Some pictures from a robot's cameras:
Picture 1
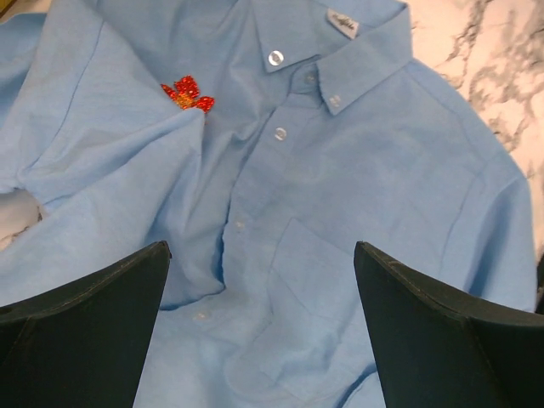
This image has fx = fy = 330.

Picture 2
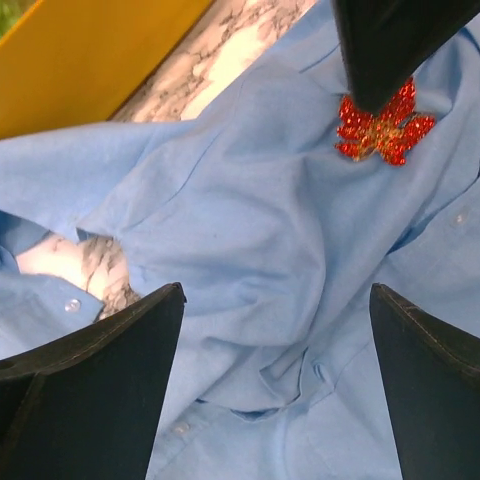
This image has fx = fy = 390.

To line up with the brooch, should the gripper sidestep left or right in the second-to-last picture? left
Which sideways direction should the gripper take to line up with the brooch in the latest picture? right
